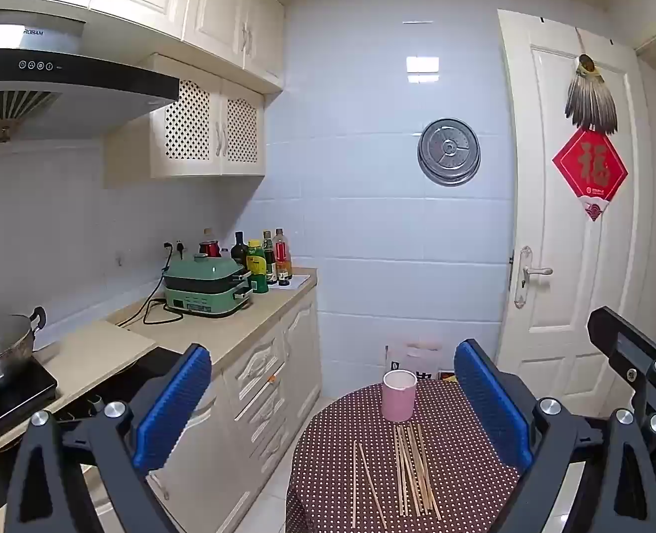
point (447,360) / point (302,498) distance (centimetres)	118.9
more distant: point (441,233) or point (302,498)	point (441,233)
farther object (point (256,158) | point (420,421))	point (256,158)
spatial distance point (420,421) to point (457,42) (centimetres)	147.6
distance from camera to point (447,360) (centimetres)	144.7
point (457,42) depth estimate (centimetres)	102.2
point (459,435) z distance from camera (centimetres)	58.3
